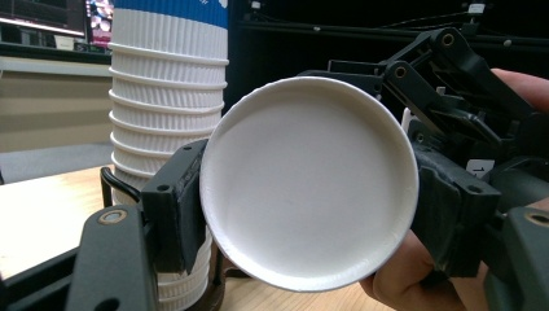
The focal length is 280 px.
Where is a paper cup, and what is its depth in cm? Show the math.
Pixel: (310, 169)
Opposite edges: (201, 184), (417, 184)
Span in the image = 417 − 201 = 216 px
Physical span ≈ 6.3 cm
Distance = focal length × physical span / span in the image = 280 × 6.3 / 216 = 8.2 cm
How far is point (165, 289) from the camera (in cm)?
21.6
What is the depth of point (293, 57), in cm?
134.2
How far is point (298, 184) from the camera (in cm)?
8.9
